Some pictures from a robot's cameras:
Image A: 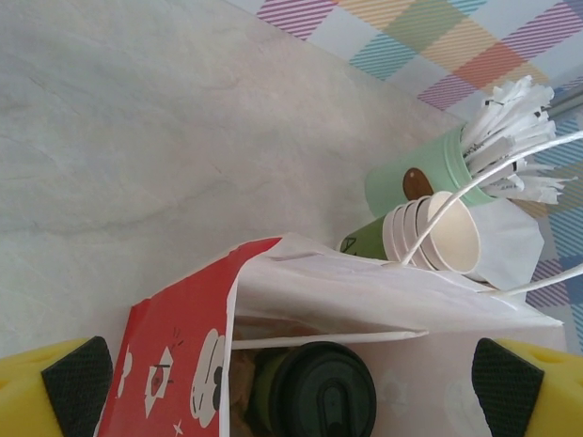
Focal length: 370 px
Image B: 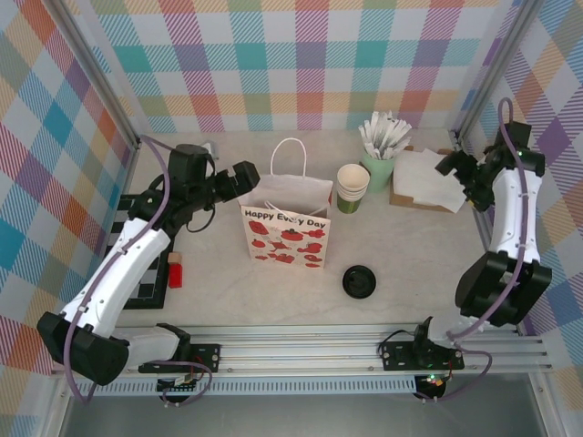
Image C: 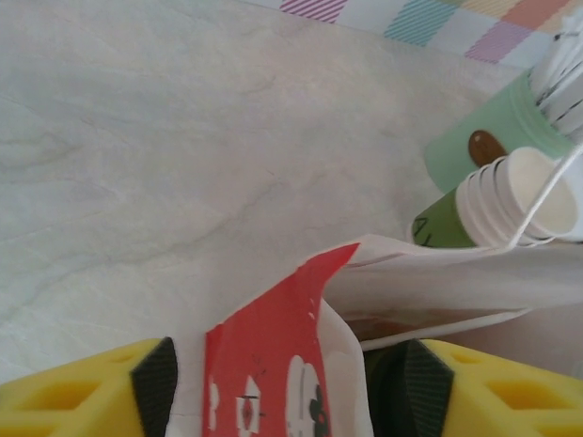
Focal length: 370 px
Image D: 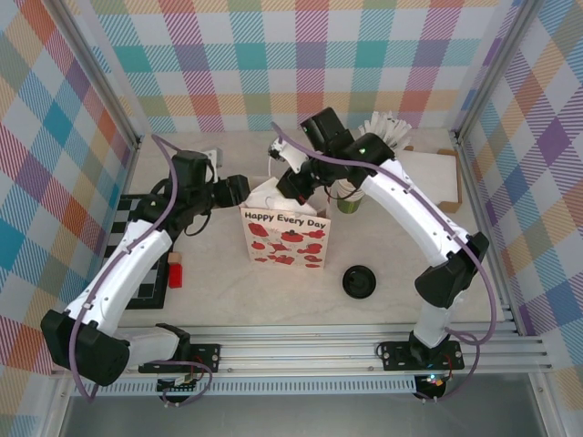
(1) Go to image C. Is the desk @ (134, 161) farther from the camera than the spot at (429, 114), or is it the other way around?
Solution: The spot at (429, 114)
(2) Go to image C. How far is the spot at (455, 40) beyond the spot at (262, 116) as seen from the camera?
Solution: 7.0 inches
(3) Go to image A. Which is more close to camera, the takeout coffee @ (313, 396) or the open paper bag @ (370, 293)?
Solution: The open paper bag
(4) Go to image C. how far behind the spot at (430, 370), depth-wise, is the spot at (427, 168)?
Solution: 17.1 inches
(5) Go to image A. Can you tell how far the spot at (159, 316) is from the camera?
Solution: 9.4 inches
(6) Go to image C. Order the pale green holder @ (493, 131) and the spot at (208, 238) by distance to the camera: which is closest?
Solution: The spot at (208, 238)
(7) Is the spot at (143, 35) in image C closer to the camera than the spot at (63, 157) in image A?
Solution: No
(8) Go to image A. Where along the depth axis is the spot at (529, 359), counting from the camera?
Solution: 3.0 inches
